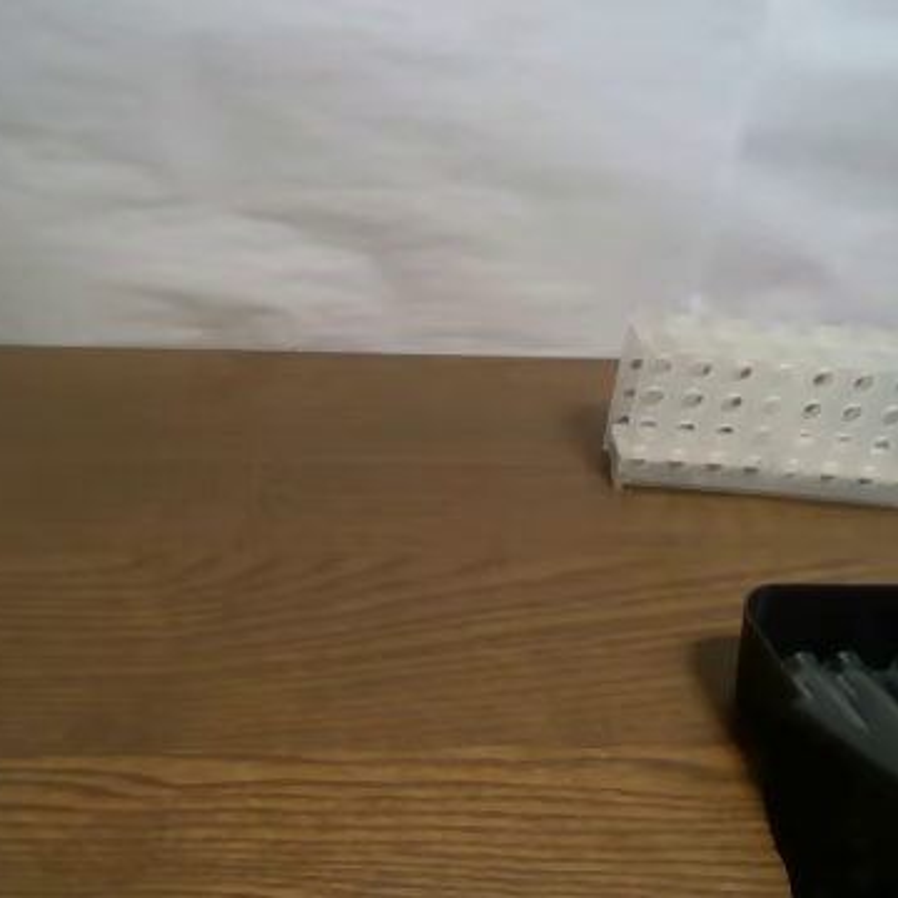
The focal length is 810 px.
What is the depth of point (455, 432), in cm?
53.5
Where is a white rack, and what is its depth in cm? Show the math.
Location: (806, 412)
Edge pixels: (787, 495), (800, 326)
Apparent span = sqrt((800 - 787)**2 + (495 - 326)**2) = 169 px
Actual span ~ 10.0 cm
Depth = focal length * actual span / apparent span = 810 * 10.0 / 169 = 47.9 cm
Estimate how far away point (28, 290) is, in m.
0.610
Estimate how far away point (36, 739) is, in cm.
30.8
